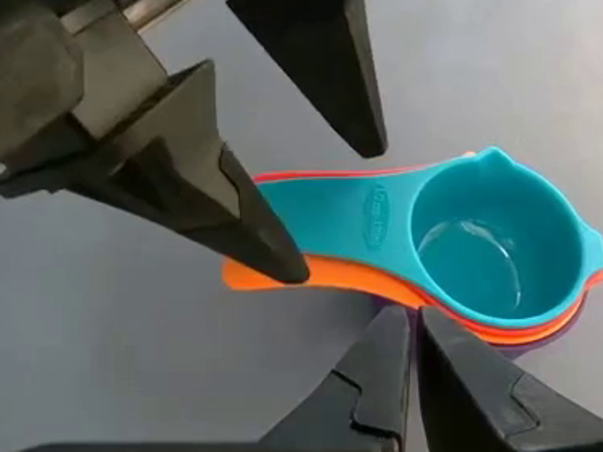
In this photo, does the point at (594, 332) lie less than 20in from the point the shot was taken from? Yep.
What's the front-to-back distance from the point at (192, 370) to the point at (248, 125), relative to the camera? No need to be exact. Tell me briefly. 3in farther.
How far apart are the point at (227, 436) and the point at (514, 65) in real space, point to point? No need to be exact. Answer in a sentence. I'd say 12in.
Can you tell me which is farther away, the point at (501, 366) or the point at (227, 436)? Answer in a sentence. The point at (227, 436) is the more distant one.
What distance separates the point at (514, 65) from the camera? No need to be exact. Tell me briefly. Roughly 14in from the viewpoint.
